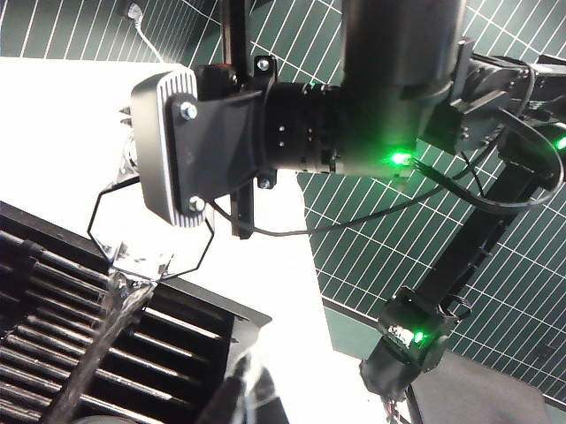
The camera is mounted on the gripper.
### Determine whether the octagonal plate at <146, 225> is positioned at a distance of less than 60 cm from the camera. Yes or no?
Yes.

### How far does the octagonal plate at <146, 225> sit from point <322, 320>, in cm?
It comes to 31.8 cm.

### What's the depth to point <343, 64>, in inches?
Its depth is about 9.1 in.

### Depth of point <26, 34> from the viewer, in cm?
Roughly 67.4 cm.

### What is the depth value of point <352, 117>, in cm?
I'd estimate 24.1 cm.

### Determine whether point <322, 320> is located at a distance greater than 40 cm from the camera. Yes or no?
Yes.

